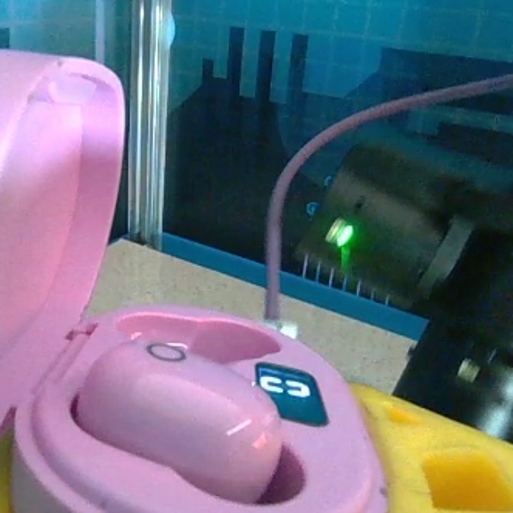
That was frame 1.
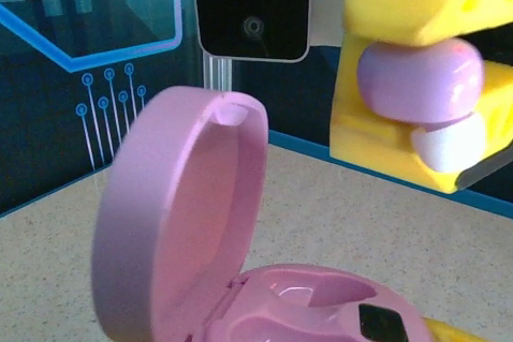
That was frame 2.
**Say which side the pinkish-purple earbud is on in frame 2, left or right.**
right

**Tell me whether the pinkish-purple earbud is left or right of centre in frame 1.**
left

